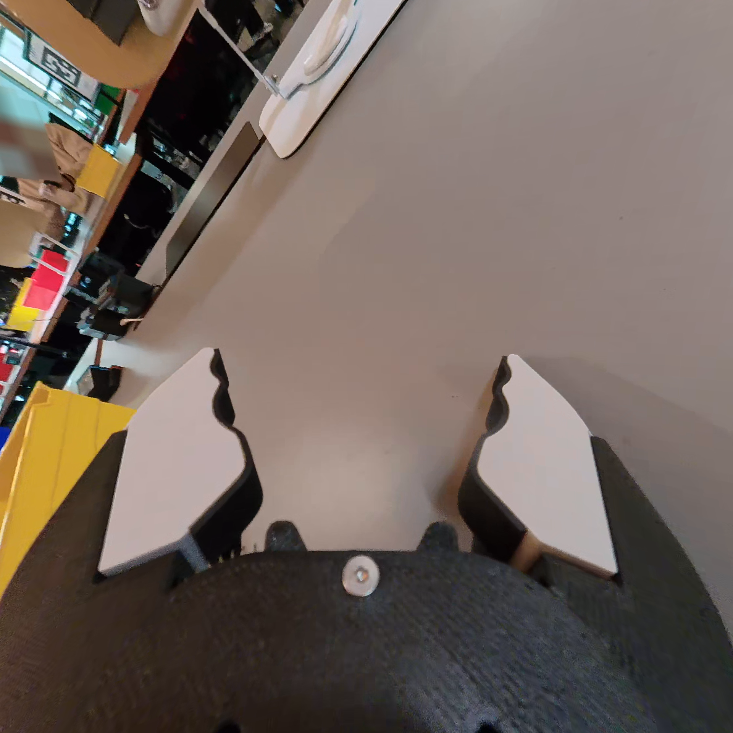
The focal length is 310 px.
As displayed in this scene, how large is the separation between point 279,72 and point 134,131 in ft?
5.008

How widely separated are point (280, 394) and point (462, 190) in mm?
184

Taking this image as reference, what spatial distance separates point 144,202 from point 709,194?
6.477 ft

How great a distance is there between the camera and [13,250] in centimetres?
144.2

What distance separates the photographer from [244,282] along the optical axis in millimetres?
323

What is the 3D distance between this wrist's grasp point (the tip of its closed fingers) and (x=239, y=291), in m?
0.235

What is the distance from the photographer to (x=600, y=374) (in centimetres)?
11.8

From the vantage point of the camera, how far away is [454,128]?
19.9cm

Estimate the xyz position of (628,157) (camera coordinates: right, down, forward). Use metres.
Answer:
(0.113, -0.090, 0.132)

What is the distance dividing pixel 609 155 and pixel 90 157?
211.7 cm

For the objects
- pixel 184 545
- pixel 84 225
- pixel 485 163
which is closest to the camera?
pixel 184 545

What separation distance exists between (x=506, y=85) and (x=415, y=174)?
0.067 m

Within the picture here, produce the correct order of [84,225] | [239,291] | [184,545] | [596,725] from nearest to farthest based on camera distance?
[596,725] < [184,545] < [239,291] < [84,225]

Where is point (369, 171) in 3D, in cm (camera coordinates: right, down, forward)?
(0.3, -15.4, 24.3)

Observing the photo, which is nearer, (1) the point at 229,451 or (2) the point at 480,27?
(1) the point at 229,451

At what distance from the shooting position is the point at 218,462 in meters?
0.074

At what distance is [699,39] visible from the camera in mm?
128

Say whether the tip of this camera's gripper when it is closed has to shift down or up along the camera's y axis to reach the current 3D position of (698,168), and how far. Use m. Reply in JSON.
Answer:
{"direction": "up", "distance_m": 0.066}

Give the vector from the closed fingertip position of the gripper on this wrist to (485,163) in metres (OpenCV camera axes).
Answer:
(0.070, -0.108, 0.034)

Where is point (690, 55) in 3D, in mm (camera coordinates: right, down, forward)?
(135, -130, 128)

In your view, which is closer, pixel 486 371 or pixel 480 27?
pixel 486 371

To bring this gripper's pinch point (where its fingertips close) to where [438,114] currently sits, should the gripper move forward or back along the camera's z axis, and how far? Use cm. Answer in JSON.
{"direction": "forward", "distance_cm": 6.8}

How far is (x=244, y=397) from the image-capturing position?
0.266 m

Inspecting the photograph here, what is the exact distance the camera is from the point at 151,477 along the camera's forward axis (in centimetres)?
7.0

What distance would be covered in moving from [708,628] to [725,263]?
4.65 inches

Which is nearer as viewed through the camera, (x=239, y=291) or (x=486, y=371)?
(x=486, y=371)

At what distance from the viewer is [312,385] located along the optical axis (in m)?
0.217
